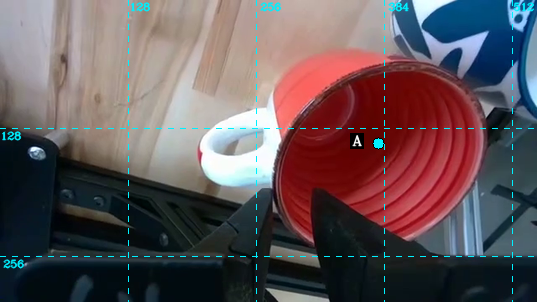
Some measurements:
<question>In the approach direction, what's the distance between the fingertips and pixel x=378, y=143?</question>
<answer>0.043 m.</answer>
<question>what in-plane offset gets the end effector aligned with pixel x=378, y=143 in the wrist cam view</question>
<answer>Right: 0.048 m and up: 0.010 m.</answer>
